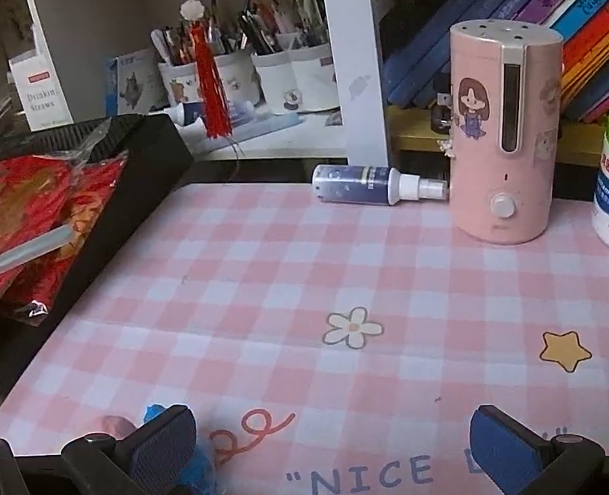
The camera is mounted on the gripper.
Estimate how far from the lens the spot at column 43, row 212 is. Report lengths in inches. ~16 in.
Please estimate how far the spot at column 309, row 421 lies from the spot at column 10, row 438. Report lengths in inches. ~9 in.
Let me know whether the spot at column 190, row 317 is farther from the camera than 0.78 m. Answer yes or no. No.
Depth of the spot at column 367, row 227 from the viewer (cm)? ~41 cm.
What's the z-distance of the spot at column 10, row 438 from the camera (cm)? ~29 cm.
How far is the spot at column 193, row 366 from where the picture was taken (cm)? ~32 cm.
